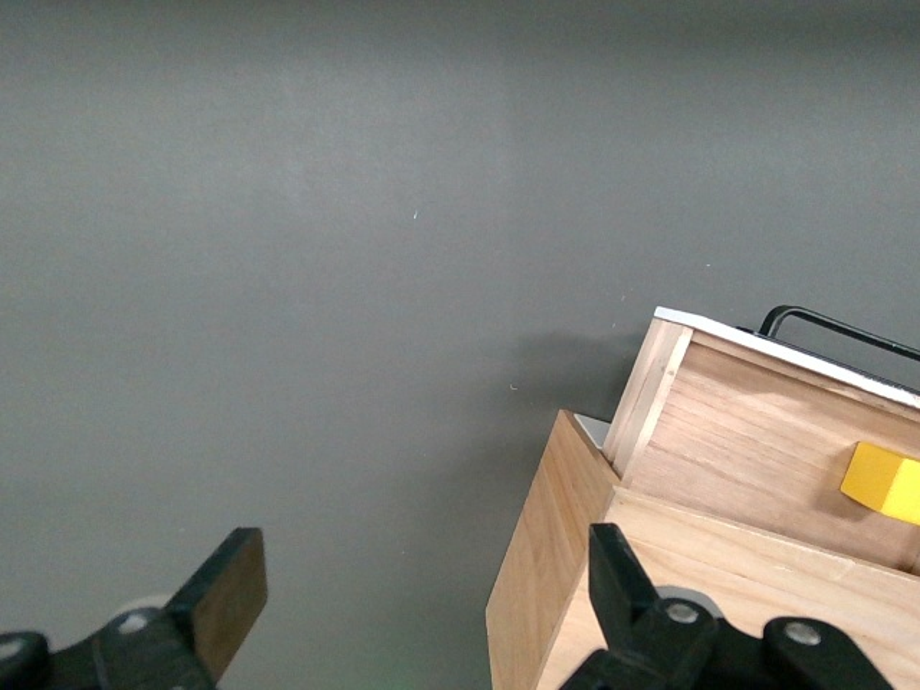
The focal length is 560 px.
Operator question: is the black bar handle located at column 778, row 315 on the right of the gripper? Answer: Yes.
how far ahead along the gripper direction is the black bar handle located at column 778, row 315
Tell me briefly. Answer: Approx. 0.273 metres.
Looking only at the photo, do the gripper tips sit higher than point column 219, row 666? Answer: Yes.
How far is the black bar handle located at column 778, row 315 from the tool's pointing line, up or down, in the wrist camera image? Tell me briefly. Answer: I'd say 0.066 metres up.
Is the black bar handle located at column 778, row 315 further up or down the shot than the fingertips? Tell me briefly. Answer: The black bar handle located at column 778, row 315 is further up in the shot.
